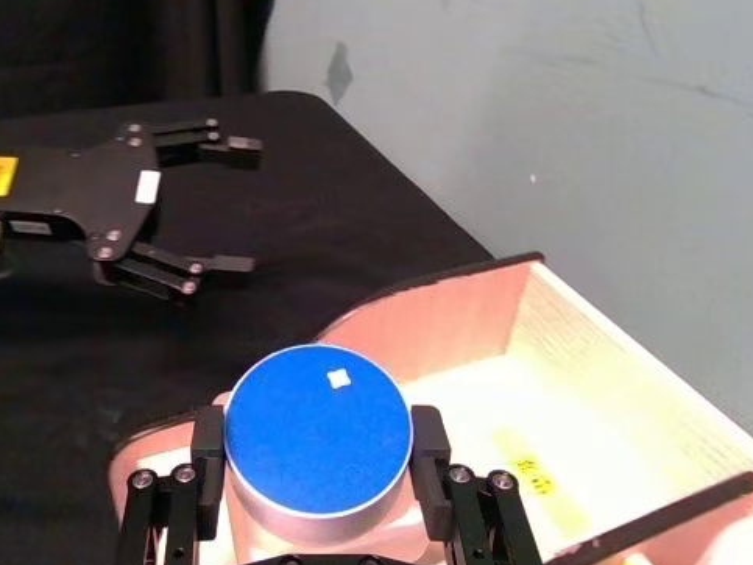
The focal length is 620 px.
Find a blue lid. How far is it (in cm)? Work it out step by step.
Location: (318, 419)
Edges: (225, 429), (410, 429)
Size in pixels = 410 - 225 = 185 px
Real size ≈ 4.4 cm
Depth = focal length * real size / size in pixels = 620 * 4.4 / 185 = 14.7 cm
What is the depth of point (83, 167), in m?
0.31
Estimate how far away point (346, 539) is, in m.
0.14
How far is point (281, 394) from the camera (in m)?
0.15
